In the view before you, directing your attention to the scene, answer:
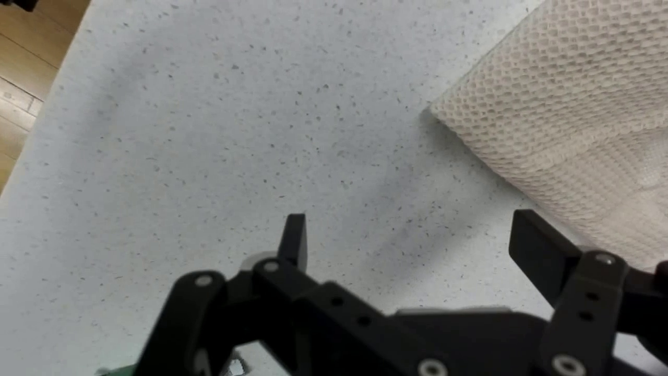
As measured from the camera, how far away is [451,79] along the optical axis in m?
0.222

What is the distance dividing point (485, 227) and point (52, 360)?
1.262 ft

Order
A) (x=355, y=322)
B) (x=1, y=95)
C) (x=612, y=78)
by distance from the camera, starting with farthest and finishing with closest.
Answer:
1. (x=1, y=95)
2. (x=612, y=78)
3. (x=355, y=322)

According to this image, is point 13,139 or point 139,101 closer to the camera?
point 139,101

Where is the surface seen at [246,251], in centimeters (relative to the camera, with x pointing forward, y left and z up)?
(28.3, 6.8, -5.0)

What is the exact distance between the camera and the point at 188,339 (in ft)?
0.275

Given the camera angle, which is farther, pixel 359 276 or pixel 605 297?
pixel 359 276

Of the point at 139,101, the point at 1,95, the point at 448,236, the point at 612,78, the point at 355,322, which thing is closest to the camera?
the point at 355,322

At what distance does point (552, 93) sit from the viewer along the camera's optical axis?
196 millimetres

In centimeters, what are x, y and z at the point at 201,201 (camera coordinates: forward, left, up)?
(25.8, 9.2, -1.2)

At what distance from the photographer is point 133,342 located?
0.330 metres

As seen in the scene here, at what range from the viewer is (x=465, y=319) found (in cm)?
9.1

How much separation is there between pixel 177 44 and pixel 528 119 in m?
0.193

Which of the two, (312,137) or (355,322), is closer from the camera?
(355,322)

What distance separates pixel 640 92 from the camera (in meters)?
0.202

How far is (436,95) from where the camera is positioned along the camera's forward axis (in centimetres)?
22.7

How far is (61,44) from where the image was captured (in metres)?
0.999

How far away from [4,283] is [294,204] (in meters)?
0.231

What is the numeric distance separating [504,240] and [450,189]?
0.219 ft

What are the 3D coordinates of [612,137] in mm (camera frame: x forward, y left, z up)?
(220, -159, 27)

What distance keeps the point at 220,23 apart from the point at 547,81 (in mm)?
172

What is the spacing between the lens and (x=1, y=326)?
1.023 feet

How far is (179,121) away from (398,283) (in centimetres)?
20.2
